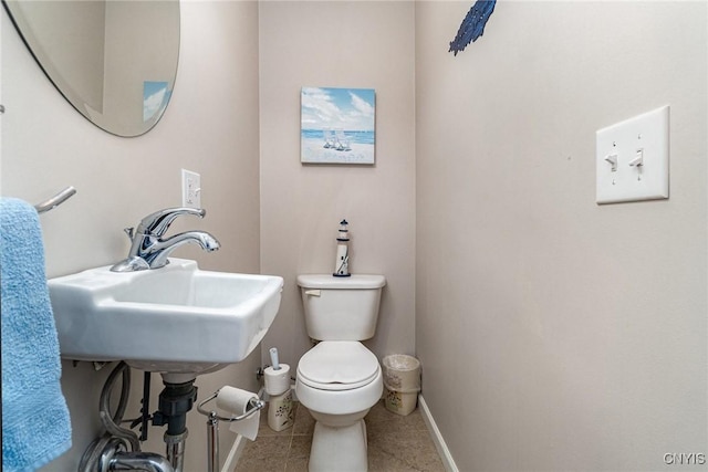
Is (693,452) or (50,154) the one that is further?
(50,154)

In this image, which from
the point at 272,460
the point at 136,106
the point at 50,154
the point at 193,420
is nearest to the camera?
the point at 50,154

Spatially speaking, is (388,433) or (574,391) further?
(388,433)

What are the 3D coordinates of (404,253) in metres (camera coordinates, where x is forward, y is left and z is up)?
(1.70, -0.29, -0.10)

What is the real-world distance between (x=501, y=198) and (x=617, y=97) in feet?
1.22

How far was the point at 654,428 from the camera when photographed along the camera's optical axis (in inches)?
17.7

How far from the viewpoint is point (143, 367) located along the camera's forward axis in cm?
53

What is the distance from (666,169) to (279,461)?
1.53 metres

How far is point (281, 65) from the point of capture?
5.41 feet

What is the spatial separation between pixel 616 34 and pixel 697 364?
0.51 m

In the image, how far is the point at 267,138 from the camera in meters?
1.66

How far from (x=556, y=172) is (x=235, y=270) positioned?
1.16 m

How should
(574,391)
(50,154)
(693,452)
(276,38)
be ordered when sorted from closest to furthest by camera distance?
(693,452) < (50,154) < (574,391) < (276,38)

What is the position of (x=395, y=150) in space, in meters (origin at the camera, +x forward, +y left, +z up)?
(1.69, -0.23, 0.48)

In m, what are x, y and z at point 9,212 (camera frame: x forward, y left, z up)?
(0.35, 0.40, 0.03)

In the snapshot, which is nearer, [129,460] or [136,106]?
[129,460]

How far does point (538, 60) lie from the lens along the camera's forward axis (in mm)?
693

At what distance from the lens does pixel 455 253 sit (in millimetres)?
1156

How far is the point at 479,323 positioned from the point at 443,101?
35.9 inches

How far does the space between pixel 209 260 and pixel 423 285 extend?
1018 millimetres

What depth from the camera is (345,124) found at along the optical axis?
1.64m

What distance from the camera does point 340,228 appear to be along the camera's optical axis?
1640 millimetres

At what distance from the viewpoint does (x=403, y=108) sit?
1.70m
